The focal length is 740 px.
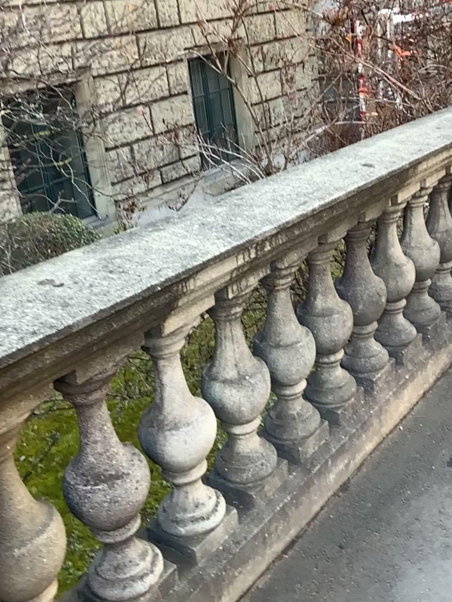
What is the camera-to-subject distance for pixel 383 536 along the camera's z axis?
2.32 m

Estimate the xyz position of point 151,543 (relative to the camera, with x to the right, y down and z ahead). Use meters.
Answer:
(-0.19, 0.62, 1.98)

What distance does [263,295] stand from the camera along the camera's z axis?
2.18 meters

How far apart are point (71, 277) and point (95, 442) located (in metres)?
0.40

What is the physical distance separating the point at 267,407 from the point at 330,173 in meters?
0.77

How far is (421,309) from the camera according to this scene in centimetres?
309

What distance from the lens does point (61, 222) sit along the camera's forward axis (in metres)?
1.97

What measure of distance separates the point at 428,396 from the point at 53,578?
1.84 m

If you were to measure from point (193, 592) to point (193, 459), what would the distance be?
334 millimetres

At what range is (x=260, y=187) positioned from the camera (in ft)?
7.21

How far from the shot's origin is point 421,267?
308cm

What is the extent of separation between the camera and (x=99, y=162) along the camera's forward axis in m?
2.19

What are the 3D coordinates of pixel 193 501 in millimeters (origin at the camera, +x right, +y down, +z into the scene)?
(-85, 540, 2068)

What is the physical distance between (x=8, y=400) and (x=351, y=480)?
1503mm

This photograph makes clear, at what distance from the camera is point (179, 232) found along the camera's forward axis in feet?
5.94

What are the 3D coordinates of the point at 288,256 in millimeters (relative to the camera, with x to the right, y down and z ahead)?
(185, -130, 2185)

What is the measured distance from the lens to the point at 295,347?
7.86 feet
